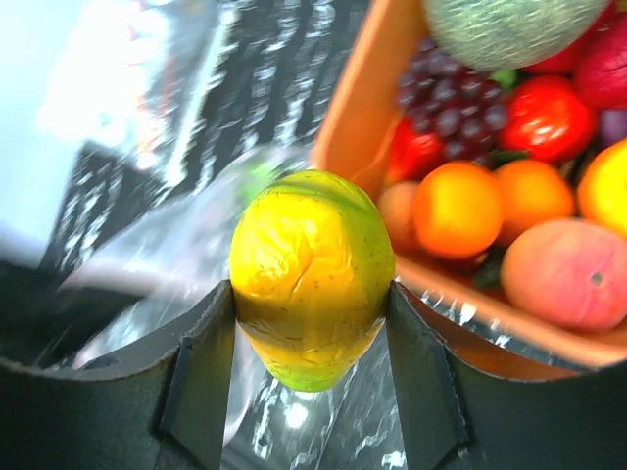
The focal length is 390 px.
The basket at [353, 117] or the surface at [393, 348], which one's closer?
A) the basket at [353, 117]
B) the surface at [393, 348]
B)
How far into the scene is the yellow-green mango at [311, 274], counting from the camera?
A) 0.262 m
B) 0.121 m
B)
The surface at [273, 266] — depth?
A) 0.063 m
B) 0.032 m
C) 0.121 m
C)
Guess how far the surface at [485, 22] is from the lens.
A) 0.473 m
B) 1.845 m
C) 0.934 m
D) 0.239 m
D)
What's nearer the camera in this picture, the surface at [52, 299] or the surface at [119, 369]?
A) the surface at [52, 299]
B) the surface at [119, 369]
B)
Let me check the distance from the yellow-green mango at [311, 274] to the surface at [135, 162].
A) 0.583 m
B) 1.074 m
A)
